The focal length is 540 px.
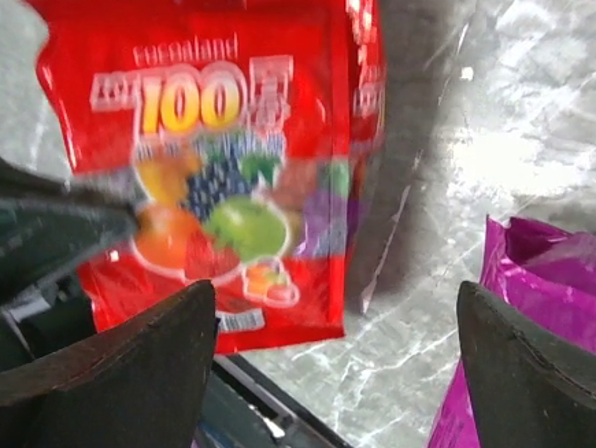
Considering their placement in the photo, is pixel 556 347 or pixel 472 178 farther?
pixel 472 178

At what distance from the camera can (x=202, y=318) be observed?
0.138 meters

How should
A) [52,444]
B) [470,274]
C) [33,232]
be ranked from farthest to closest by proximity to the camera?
[470,274] > [33,232] > [52,444]

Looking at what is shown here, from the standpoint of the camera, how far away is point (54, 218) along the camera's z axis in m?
0.243

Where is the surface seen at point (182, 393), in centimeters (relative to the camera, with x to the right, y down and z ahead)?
(-2.5, 3.8, 12.3)

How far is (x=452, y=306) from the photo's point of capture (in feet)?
0.931

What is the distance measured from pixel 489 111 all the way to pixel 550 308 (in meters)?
0.102

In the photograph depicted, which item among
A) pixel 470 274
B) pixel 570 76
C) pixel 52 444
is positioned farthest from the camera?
pixel 470 274

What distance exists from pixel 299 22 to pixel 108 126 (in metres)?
0.091

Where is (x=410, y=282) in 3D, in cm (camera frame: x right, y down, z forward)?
(6.3, 3.3, 29.8)

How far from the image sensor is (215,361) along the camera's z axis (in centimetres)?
45.2

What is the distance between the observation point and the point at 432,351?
0.984ft

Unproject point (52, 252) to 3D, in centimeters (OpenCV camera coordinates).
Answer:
(-10.9, 1.3, 25.2)

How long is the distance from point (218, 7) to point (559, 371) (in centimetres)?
20.1

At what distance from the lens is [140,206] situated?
9.77 inches

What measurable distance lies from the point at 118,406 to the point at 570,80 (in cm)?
21.2

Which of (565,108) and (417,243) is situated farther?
(417,243)

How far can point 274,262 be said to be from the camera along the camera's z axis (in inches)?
10.10

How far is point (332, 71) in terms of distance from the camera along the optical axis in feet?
0.739

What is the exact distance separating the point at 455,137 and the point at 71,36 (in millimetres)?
175

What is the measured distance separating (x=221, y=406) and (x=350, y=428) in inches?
5.21

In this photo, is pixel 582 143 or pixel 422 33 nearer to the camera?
pixel 582 143

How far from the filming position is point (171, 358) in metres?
0.116
